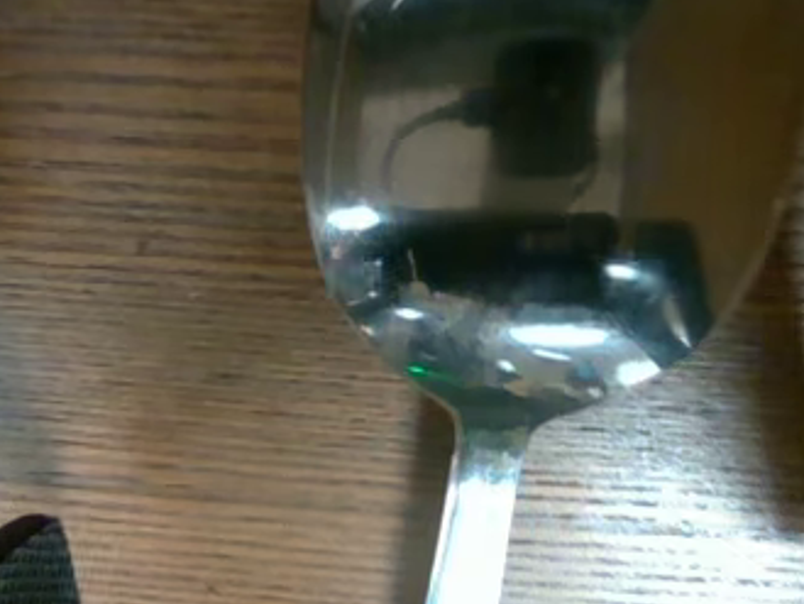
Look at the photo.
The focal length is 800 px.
Looking through the camera, the spoon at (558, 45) is about 0.067 m away.
The spoon lies to the gripper's right.
In the camera picture, the vertical way to aim at the spoon is up.
